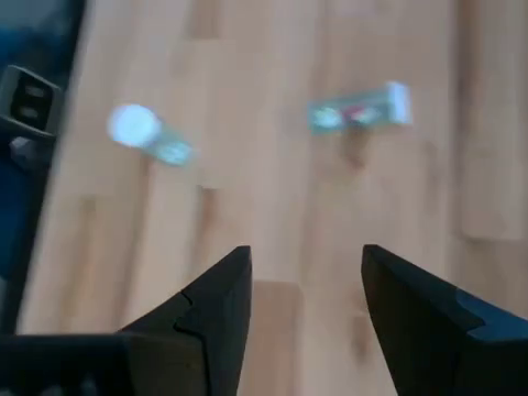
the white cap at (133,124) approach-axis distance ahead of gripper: 13.0 cm
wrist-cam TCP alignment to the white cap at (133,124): 10.3 cm left, 2.1 cm up
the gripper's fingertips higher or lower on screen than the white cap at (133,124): lower
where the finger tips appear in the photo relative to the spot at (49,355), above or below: above
